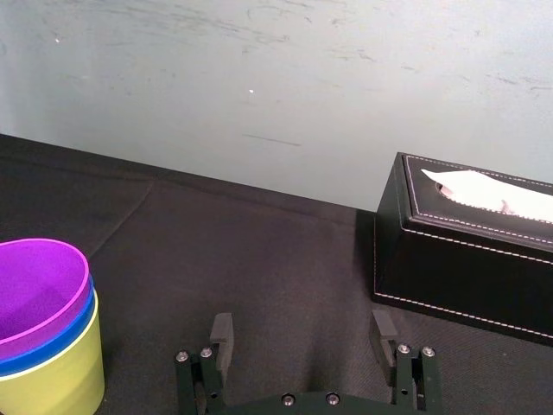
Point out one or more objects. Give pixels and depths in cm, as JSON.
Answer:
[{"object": "cups", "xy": [52, 346], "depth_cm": 14.8}]

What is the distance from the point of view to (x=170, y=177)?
433 millimetres

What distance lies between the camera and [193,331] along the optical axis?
0.261 m

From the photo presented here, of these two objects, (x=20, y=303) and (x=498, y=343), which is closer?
(x=20, y=303)

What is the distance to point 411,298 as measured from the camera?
296 millimetres

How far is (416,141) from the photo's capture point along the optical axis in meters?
0.615

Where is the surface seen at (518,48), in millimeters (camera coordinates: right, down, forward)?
(360, -247, 507)

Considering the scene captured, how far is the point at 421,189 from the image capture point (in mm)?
291

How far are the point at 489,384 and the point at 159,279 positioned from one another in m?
0.278

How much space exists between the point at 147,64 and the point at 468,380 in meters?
0.690

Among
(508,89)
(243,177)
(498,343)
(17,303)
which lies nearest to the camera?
(17,303)

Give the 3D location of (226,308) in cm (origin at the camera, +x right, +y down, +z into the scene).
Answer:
(-4.4, 7.9, 28.3)

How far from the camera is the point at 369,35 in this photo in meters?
0.540

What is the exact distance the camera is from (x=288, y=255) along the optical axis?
13.53 inches

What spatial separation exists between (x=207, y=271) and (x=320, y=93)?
41.9 cm

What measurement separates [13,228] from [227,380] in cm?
26.0

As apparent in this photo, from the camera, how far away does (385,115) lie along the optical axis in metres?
0.602

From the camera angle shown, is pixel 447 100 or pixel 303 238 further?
pixel 447 100
